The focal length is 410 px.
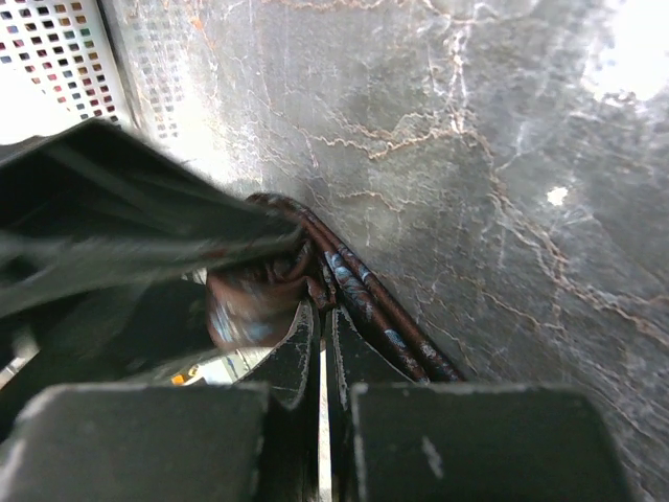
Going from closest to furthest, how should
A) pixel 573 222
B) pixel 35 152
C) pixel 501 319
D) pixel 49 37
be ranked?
pixel 573 222 < pixel 501 319 < pixel 35 152 < pixel 49 37

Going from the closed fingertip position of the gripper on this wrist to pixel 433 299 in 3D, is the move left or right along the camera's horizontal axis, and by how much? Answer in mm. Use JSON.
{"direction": "right", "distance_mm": 28}

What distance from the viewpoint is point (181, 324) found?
0.516ft

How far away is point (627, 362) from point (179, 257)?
111mm

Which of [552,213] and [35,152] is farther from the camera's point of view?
[35,152]

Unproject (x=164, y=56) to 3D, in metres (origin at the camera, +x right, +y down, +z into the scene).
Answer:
(-0.105, -0.122, 0.253)

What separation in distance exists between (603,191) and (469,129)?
0.087 ft

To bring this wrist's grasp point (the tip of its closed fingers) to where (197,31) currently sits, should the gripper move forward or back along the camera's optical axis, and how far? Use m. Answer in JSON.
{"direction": "forward", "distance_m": 0.038}

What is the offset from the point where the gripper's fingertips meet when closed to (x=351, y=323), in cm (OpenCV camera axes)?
(0.7, 0.0, -3.0)

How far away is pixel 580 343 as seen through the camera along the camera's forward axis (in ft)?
0.243

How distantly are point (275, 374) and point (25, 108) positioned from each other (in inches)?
17.07

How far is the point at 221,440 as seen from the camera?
0.032 m

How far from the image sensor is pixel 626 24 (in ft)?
0.171

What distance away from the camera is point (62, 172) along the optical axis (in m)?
0.125

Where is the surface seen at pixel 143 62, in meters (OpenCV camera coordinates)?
(-0.146, -0.146, 0.313)

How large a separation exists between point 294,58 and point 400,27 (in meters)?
0.049

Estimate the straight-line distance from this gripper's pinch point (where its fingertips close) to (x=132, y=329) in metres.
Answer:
0.074

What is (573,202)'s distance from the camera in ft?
0.216

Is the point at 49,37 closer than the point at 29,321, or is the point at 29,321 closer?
the point at 29,321

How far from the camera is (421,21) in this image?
7.9 cm

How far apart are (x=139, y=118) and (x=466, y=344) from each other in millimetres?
436

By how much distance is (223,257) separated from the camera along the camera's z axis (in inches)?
5.11

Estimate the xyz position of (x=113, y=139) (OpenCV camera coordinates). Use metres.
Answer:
(-0.076, -0.039, 0.141)

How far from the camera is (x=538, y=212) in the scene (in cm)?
7.2

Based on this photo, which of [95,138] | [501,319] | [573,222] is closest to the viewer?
[573,222]

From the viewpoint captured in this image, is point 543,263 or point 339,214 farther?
point 339,214
